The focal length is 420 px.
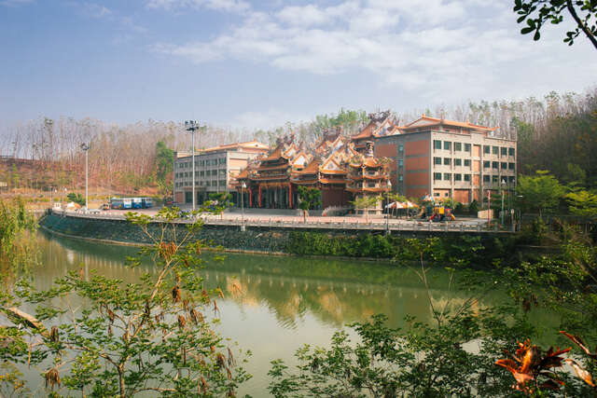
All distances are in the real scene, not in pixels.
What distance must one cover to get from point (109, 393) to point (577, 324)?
932cm

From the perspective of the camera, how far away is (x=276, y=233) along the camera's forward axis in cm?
3950

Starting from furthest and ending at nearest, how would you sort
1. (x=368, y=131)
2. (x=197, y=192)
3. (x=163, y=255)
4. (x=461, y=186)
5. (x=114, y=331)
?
(x=197, y=192)
(x=368, y=131)
(x=461, y=186)
(x=114, y=331)
(x=163, y=255)

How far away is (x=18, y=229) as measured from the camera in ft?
51.8

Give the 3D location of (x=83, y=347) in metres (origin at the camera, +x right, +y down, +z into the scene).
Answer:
(-4.13, 2.85, 8.06)

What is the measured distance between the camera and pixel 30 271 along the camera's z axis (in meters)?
16.2

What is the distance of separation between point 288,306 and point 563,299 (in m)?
15.2

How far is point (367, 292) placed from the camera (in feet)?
83.7

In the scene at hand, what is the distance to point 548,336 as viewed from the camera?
53.8 ft

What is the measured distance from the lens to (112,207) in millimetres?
73500

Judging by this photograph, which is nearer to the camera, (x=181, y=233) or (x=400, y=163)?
(x=181, y=233)

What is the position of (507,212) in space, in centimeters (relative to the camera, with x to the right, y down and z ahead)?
(1928, 120, 3859)

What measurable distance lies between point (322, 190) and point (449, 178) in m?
15.6

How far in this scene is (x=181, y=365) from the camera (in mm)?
9328

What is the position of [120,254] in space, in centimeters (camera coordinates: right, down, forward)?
(-1757, 554, 4147)

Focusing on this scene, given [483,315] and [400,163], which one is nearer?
[483,315]

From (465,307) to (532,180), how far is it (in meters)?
35.0

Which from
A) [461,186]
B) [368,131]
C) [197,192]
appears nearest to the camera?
[461,186]

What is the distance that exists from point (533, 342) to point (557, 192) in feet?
92.7

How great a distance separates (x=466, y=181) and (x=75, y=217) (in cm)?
5250

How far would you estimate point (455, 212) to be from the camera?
4731 cm

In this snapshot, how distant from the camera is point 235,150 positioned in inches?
3081

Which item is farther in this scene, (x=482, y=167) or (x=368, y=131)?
(x=368, y=131)
